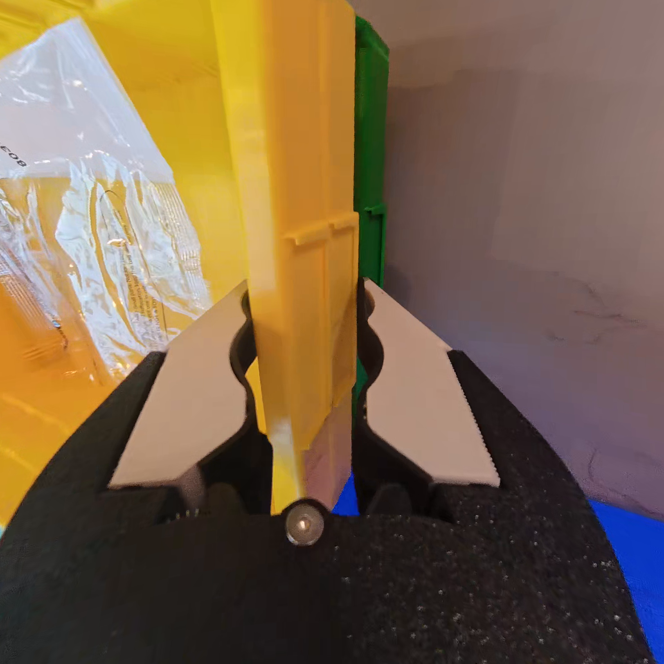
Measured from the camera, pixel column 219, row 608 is 45 mm away.
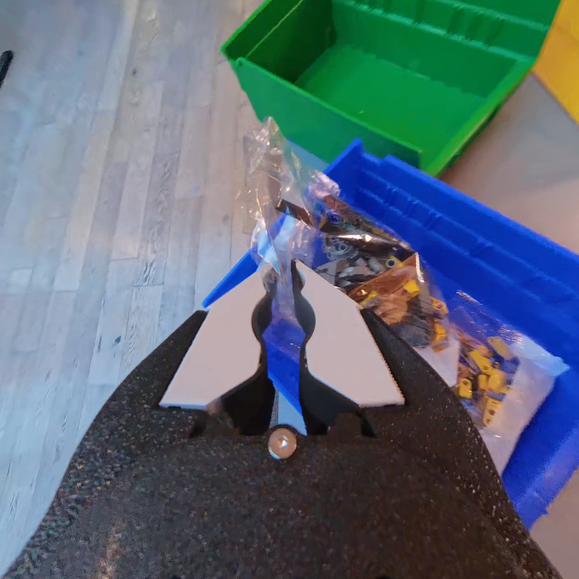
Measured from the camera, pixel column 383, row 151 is 243 mm away.
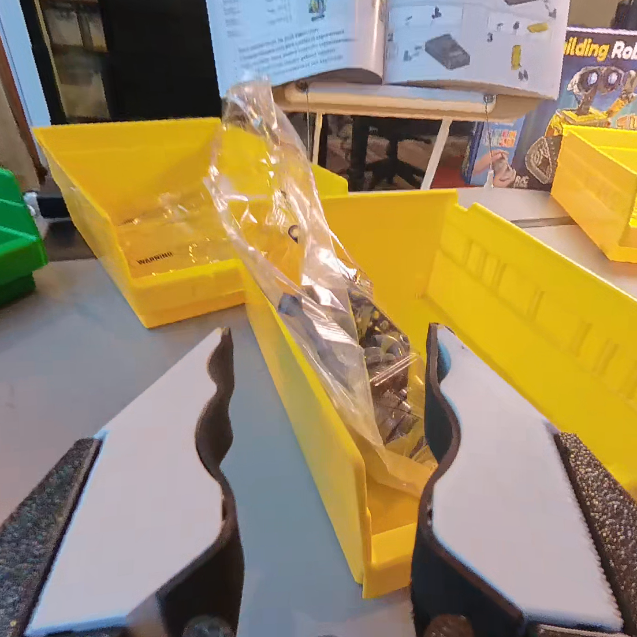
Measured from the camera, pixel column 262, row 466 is 283 mm away.
